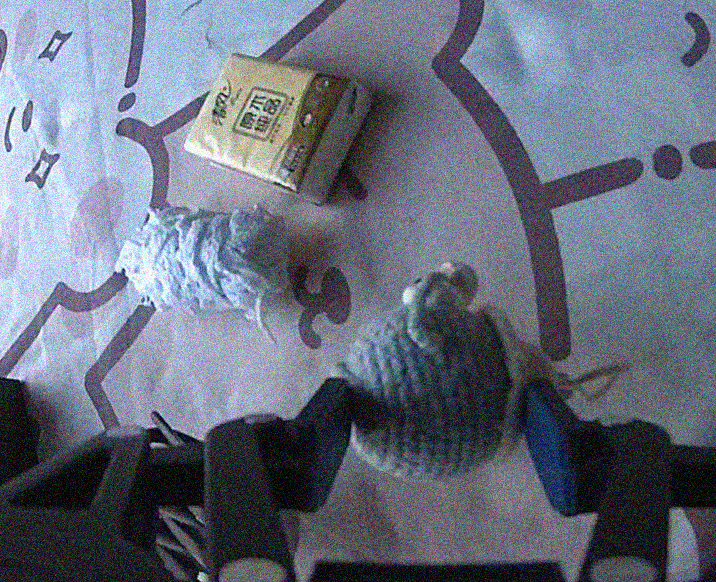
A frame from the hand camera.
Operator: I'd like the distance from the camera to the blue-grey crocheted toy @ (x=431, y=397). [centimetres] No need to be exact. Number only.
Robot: 13
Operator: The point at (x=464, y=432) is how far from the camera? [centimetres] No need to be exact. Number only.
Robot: 13
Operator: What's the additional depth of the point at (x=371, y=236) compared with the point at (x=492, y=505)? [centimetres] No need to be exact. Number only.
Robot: 4
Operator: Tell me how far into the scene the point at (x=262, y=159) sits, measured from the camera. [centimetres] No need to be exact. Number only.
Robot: 26
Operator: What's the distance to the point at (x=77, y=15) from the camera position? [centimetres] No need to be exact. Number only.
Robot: 39
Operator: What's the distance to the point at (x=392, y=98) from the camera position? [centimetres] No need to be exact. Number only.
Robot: 27
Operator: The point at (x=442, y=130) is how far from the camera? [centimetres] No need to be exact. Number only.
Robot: 26
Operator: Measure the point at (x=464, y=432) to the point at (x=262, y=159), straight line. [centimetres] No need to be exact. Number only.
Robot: 17
